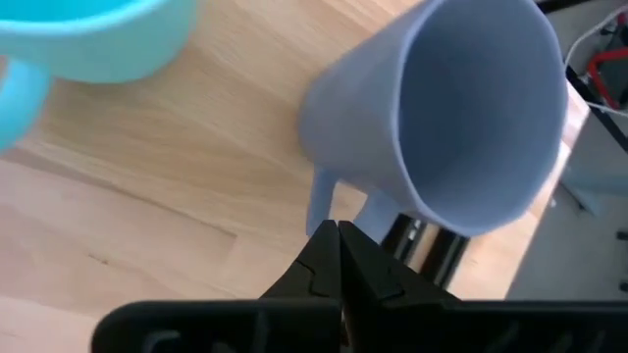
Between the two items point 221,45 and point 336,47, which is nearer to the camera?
point 221,45

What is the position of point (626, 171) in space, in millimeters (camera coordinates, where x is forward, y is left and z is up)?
(2066, -2050, 52)

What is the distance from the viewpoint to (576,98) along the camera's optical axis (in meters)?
0.36

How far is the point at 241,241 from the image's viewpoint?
0.23 metres

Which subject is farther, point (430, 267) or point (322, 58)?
point (430, 267)

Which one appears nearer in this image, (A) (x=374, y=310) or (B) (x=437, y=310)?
(B) (x=437, y=310)

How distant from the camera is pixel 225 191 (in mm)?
177

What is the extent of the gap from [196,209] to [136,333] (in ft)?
0.47

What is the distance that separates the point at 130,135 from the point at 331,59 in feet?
0.39

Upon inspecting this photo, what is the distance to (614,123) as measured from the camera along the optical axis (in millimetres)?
1949

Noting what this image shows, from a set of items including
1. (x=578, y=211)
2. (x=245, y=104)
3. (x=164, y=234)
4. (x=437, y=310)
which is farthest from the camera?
(x=578, y=211)

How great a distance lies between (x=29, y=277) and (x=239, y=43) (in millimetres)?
183

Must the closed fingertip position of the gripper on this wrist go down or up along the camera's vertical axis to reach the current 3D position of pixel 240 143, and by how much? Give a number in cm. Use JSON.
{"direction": "up", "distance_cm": 3.8}

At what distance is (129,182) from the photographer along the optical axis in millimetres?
158

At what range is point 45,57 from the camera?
84mm

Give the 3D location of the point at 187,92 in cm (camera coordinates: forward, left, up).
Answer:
(16.3, 6.4, 4.4)

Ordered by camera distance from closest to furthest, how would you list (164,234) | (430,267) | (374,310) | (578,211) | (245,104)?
(374,310)
(245,104)
(164,234)
(430,267)
(578,211)

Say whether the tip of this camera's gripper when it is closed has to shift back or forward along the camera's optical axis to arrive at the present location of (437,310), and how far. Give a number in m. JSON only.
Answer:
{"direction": "back", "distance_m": 0.068}

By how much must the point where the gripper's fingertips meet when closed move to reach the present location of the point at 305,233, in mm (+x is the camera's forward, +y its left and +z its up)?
(89, 15, -16)

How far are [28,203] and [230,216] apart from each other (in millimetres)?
117

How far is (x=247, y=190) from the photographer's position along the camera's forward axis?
0.18 metres

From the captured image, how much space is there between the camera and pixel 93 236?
0.20m

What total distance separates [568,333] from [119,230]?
22.5 centimetres

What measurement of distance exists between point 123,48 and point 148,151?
77 millimetres

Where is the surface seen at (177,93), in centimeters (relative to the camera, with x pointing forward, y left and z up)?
(16.1, 6.9, 4.3)

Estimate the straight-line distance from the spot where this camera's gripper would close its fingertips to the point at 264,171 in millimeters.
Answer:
87

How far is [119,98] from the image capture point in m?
0.15
